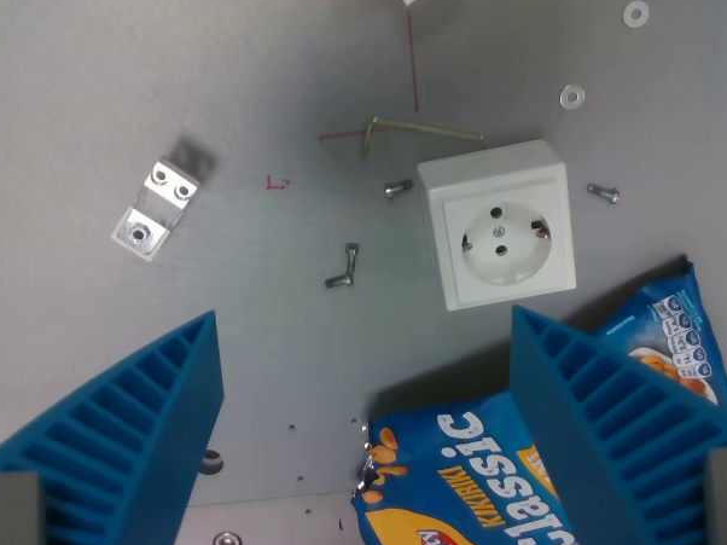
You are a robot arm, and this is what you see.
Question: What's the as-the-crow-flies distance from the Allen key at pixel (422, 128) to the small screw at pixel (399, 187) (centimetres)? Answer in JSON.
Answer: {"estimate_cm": 3.4}

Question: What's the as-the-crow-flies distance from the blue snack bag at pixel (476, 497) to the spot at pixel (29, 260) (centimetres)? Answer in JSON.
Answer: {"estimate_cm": 28.8}

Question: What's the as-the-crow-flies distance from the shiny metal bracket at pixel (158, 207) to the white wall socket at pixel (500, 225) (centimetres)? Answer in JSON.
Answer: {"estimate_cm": 17.1}

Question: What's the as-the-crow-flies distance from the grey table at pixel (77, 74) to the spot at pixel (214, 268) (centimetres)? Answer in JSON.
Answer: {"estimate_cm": 12.2}

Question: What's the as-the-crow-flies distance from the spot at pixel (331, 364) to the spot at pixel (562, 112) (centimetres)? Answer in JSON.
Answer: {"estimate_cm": 19.5}

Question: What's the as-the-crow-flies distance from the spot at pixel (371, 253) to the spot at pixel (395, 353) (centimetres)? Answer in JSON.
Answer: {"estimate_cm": 6.8}

